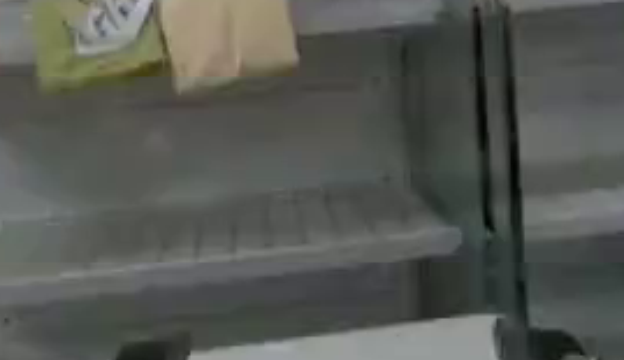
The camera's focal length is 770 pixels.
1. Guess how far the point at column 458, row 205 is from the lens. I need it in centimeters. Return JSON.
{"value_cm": 124.3}
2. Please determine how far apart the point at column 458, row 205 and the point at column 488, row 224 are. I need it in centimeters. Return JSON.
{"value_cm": 13.2}
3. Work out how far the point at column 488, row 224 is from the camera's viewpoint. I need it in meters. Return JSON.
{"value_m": 1.115}
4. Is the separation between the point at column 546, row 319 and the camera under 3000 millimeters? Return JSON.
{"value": true}
